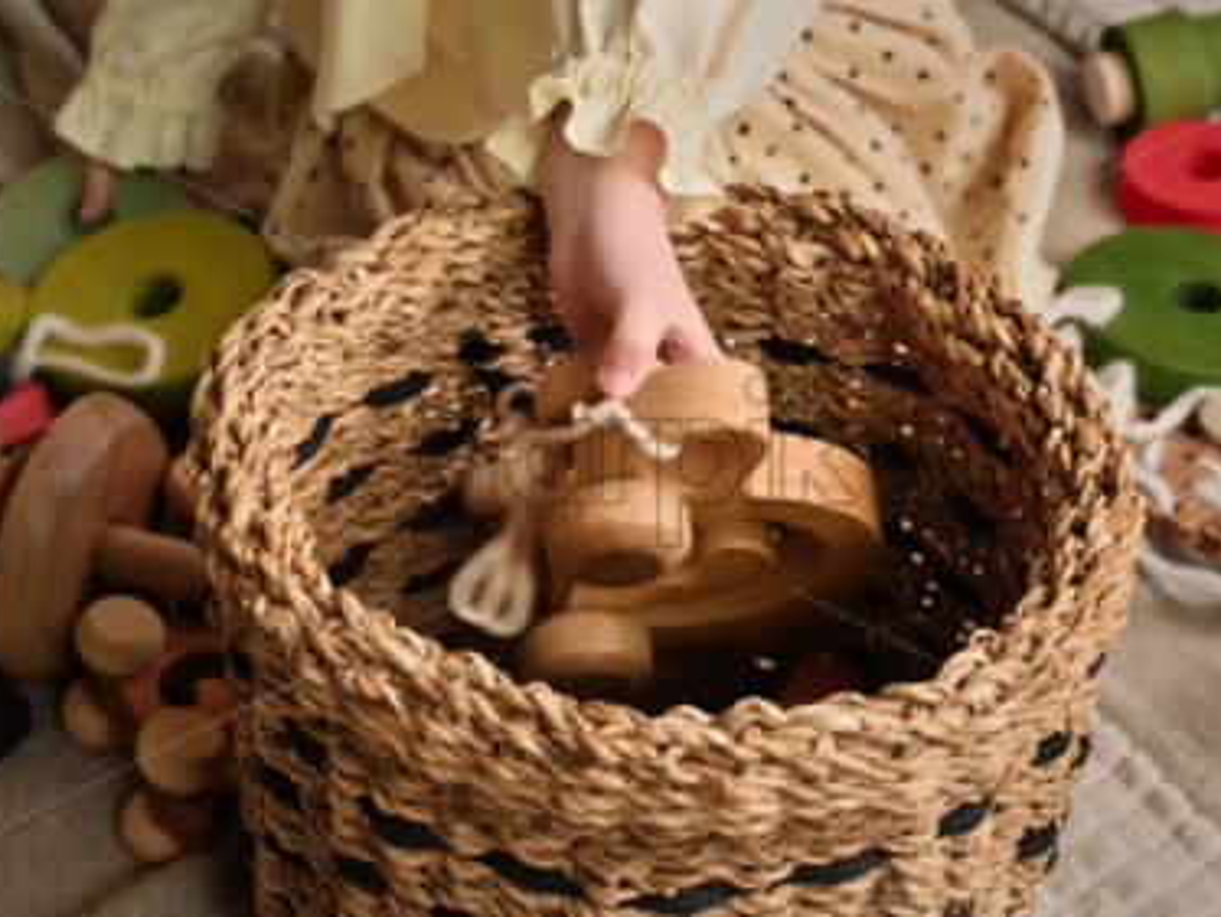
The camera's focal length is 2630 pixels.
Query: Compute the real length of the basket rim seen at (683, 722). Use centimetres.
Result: Roughly 29.1 centimeters.
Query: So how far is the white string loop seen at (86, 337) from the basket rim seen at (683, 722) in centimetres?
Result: Roughly 43.7 centimeters.
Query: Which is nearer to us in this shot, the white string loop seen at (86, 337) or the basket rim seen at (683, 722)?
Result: The basket rim.
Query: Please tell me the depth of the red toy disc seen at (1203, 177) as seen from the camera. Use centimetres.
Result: Roughly 128.3 centimeters.
